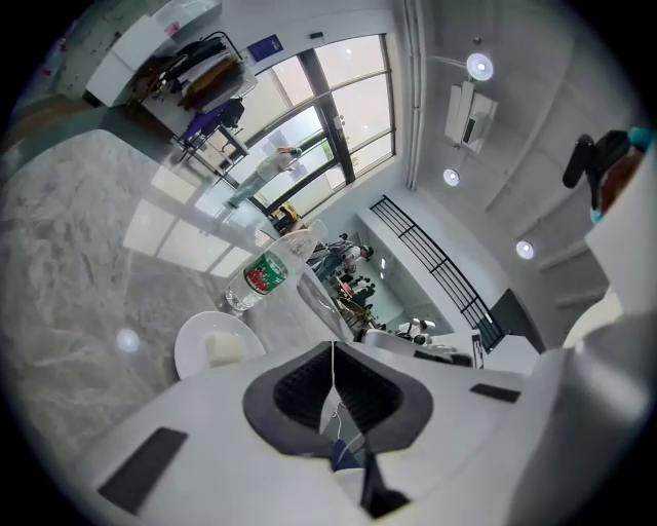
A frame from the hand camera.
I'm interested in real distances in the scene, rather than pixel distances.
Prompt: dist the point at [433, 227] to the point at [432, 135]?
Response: Approximately 3.09 m

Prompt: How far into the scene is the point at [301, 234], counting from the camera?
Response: Approximately 0.27 m

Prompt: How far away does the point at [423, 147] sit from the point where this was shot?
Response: Approximately 3.91 m

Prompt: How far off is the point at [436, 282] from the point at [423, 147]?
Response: Approximately 4.40 m

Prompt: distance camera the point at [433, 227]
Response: Approximately 4.83 m

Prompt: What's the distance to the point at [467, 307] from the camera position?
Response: Approximately 3.90 m

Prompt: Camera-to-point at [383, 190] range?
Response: Approximately 5.31 m

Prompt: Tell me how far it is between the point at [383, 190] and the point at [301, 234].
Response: Approximately 6.05 m

